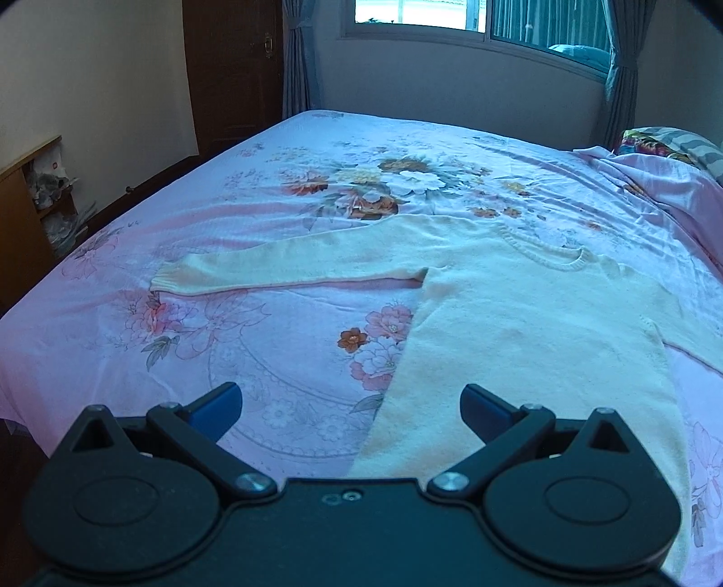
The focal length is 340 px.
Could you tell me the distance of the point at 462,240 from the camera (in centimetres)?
48.7

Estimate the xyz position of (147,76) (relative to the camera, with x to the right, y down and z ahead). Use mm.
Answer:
(-1469, -1643, 1631)

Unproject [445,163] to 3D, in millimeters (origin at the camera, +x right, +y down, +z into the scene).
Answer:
(231, -358, 767)

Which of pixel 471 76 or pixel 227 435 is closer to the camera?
pixel 227 435

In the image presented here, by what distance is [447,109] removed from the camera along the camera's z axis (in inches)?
65.11

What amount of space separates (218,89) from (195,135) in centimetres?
47.5

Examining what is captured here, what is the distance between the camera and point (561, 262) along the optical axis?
1.512 feet

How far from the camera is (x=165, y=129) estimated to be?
2008 mm

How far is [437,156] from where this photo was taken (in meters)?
0.814

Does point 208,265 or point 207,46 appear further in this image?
point 207,46

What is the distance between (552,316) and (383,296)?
220 mm

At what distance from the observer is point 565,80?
1.304 m

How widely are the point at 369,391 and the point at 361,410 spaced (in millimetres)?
21

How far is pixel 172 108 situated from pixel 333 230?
7.977 feet

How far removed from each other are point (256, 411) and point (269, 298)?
159 mm

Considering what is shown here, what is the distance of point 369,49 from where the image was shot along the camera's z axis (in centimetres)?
156.3

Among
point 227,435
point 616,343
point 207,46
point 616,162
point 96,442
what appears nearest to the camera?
point 96,442

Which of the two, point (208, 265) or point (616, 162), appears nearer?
point (208, 265)

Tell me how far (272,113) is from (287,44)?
50.1 cm

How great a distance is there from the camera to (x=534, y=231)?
53.1 centimetres

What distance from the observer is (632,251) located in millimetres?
496

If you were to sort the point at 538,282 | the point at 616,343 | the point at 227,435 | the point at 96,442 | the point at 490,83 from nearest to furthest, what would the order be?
the point at 96,442
the point at 227,435
the point at 616,343
the point at 538,282
the point at 490,83

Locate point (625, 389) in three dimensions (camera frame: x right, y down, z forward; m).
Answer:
(0.317, 0.096, 0.287)
